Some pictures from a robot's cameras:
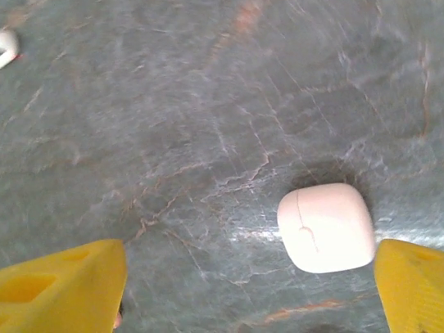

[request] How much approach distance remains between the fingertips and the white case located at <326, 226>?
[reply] Close to 4.9 centimetres.
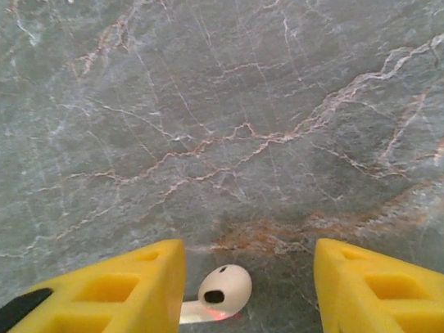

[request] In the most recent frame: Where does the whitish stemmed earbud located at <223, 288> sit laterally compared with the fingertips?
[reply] 0.8 centimetres to the left or so.
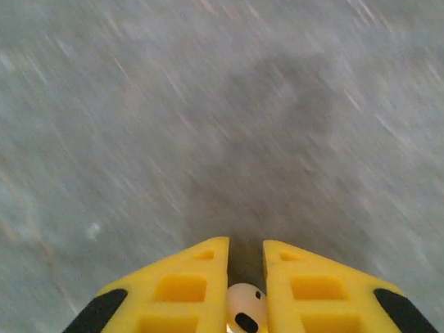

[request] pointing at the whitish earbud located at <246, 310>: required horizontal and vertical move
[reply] Needs 0.1 centimetres to the left and 0.3 centimetres down to point at the whitish earbud located at <246, 310>.
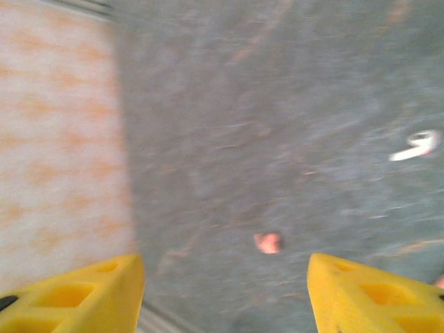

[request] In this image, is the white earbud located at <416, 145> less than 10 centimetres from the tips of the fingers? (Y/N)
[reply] N.
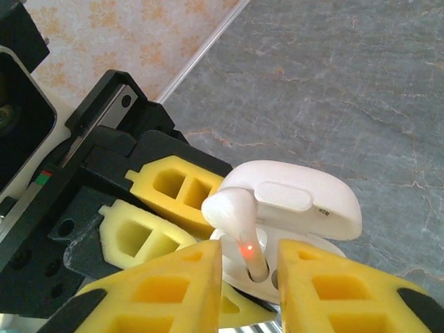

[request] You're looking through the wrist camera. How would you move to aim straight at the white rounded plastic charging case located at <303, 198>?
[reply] Needs 1.5 centimetres to the right and 1.7 centimetres up to point at the white rounded plastic charging case located at <303, 198>.
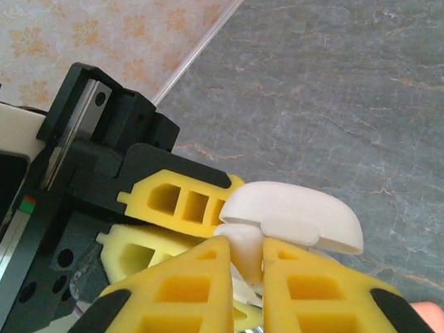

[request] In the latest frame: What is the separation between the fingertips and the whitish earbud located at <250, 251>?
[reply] 0.2 centimetres.
